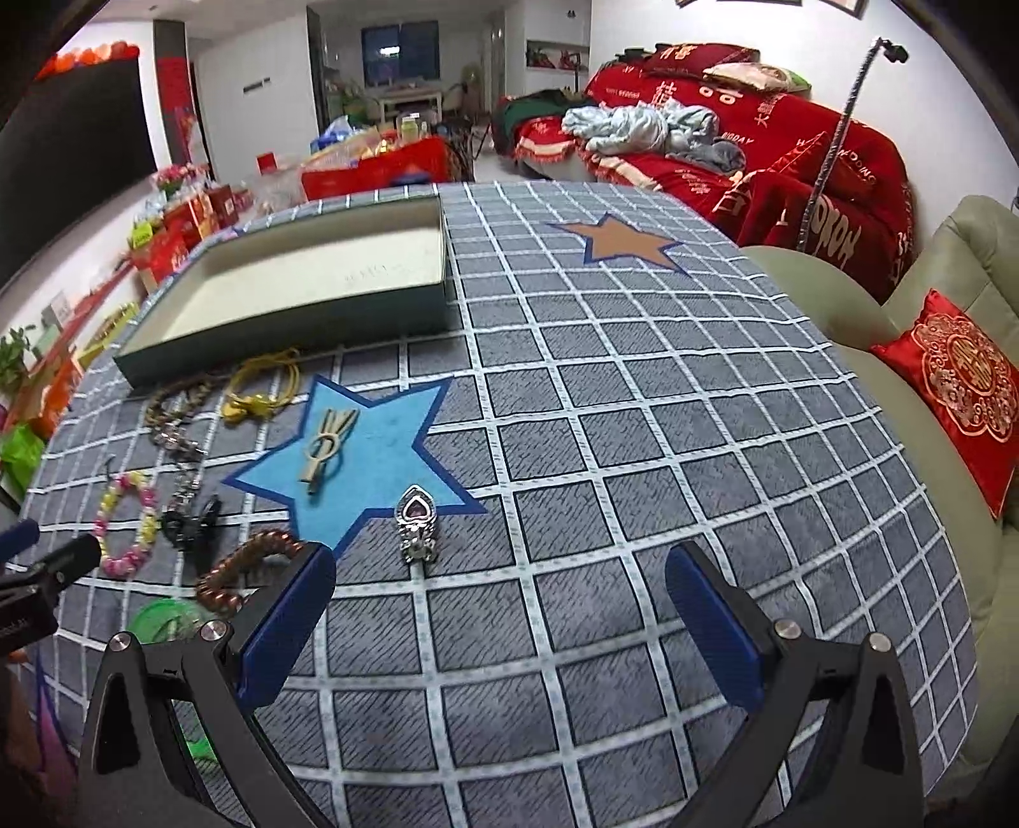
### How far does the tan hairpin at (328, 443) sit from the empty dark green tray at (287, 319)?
~9.7 centimetres

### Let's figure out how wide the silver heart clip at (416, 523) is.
~1.7 centimetres

